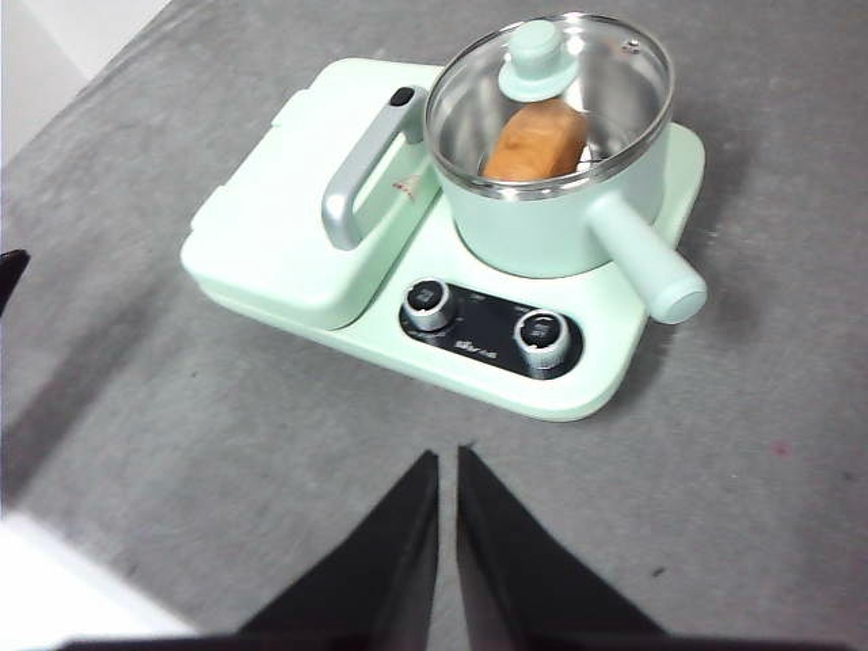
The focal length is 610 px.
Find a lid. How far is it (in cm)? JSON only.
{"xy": [549, 82], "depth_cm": 35.6}
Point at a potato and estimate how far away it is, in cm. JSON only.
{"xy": [536, 143], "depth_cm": 37.6}
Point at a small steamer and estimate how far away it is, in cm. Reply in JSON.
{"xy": [549, 204], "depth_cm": 35.8}
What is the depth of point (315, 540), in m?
0.42
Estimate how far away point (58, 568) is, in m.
0.46
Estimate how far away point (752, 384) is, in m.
0.41
